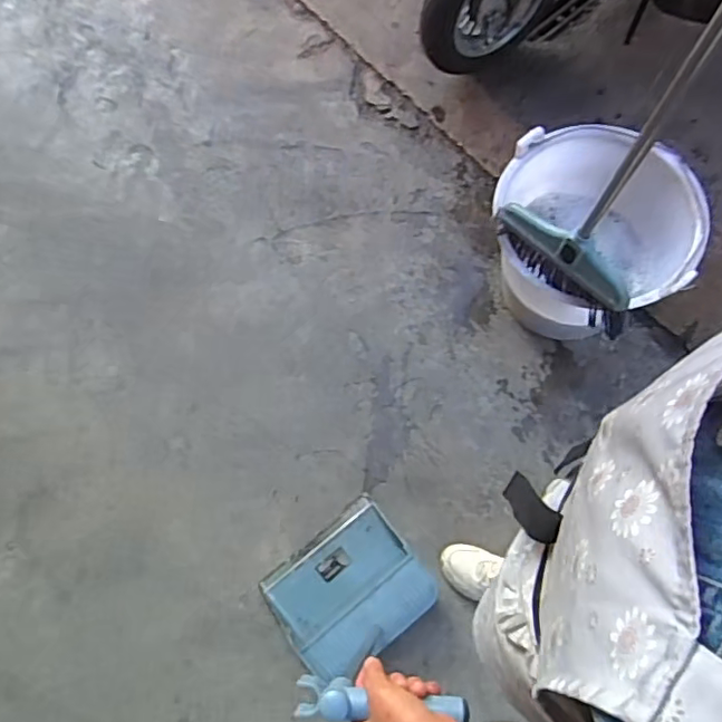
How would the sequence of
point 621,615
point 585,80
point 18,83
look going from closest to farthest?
point 621,615 < point 585,80 < point 18,83

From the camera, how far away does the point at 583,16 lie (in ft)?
5.313

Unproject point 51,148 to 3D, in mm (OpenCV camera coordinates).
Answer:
(-793, -544, 1643)

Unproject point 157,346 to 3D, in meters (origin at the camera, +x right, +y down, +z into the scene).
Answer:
(-0.461, -0.033, 1.451)

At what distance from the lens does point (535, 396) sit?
4.473ft

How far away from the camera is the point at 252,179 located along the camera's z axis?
5.170 feet

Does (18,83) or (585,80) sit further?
(18,83)

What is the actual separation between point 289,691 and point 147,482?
1.674 ft

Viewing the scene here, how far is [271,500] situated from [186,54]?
3.916 ft

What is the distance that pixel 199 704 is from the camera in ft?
3.997

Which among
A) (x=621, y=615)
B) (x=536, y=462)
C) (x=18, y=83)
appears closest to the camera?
(x=621, y=615)

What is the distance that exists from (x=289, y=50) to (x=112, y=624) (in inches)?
56.93

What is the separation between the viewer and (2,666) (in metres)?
1.246

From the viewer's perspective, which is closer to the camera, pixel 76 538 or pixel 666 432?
pixel 666 432

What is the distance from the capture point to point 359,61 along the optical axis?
165.2cm

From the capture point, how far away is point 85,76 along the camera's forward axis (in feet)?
5.546

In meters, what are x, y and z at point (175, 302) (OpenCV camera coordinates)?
(-0.430, -0.135, 1.483)

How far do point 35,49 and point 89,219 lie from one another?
53.6 cm

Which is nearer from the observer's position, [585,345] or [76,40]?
[585,345]

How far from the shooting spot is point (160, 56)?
1706 mm

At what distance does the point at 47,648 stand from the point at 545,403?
1.125 m

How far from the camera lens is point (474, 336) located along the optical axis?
140.8 centimetres
